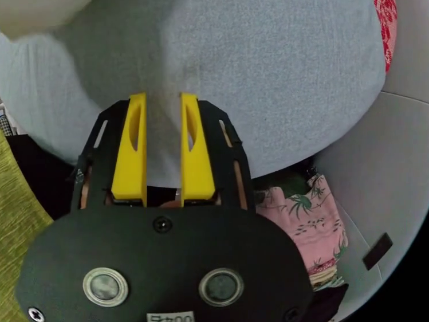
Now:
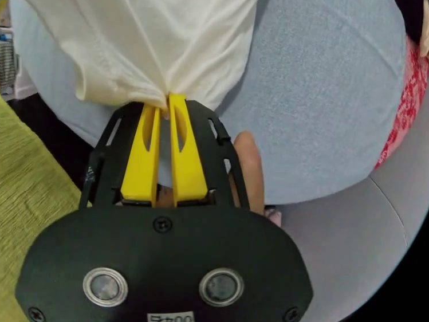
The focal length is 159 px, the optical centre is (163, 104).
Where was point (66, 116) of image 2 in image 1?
[67, 155]
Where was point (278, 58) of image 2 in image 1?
[234, 9]
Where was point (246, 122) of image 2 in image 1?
[235, 81]
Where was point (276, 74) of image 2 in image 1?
[240, 23]
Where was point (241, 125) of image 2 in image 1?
[232, 85]
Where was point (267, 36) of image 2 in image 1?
out of view
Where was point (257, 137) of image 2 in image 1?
[255, 90]
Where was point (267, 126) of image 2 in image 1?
[258, 74]
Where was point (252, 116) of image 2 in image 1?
[238, 71]
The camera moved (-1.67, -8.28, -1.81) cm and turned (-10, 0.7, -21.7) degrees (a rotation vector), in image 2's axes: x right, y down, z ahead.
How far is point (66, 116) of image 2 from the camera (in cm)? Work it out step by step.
Match in image 1: (67, 155)
Lens distortion: too large to triangulate
Depth ≈ 49.5 cm
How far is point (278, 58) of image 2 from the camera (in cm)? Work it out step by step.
Match in image 1: (234, 9)
Lens distortion: too large to triangulate
Depth ≈ 27.2 cm
